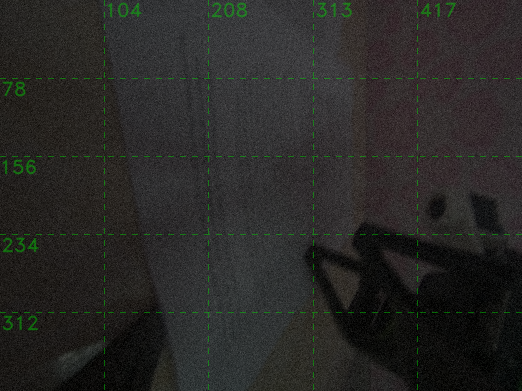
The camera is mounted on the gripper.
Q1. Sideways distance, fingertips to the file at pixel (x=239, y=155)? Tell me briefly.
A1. Something like 2.0 centimetres left.

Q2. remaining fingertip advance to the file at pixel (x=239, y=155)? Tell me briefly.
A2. 6.8 centimetres forward.

